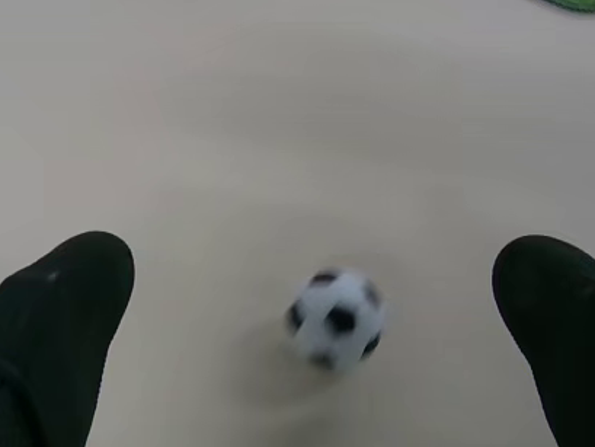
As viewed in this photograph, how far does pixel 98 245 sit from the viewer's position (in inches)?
3.68

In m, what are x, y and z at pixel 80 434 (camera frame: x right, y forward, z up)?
(-0.030, 0.077, -0.029)

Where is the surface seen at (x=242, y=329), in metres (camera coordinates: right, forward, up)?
(-0.013, 0.131, -0.024)

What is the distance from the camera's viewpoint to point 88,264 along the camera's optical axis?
0.086 meters

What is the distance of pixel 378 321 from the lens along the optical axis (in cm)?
12.4

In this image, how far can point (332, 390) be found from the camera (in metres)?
0.123

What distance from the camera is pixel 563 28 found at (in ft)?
0.702

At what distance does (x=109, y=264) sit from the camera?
0.095m

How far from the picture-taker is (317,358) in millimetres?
124

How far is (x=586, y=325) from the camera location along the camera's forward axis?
78 mm

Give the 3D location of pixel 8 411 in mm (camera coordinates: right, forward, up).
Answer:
(-32, 61, -21)

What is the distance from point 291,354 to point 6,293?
7.1 cm

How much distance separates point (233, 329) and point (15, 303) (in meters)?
0.066

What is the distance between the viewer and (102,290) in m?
0.090
